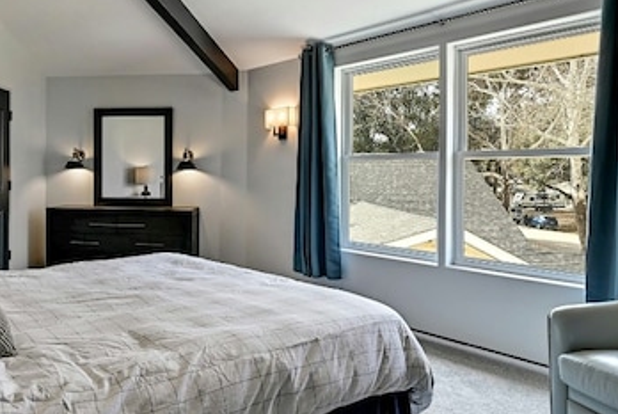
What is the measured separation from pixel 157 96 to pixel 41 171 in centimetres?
146

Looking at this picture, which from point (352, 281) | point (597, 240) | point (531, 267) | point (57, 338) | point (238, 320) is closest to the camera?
point (57, 338)

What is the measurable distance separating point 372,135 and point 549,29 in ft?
4.95

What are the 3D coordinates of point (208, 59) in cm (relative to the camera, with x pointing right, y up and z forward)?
(-95, 140, 467)

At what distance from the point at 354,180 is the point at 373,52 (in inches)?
43.7

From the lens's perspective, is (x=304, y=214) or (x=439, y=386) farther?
(x=304, y=214)

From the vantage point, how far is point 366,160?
4593 millimetres

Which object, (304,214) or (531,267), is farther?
(304,214)

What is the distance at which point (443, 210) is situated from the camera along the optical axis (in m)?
4.02

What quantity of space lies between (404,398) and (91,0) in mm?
3819

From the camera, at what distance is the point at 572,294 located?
342 cm

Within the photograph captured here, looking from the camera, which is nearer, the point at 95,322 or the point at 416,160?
the point at 95,322

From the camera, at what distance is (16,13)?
4.09 meters

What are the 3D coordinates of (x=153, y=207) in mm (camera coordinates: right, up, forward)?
(-1629, 1, 5150)

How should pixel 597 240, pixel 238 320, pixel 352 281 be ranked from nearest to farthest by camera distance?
pixel 238 320 → pixel 597 240 → pixel 352 281

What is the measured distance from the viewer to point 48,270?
2.55 meters

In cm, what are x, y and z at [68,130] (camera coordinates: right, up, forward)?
(-257, 81, 505)

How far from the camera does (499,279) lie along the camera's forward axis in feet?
12.2

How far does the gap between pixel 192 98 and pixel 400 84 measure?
215cm

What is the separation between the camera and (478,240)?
3.97 metres

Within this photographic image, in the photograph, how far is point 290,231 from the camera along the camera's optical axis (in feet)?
16.2

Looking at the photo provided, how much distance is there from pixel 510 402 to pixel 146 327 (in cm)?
218

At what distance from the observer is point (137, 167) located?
17.0 ft
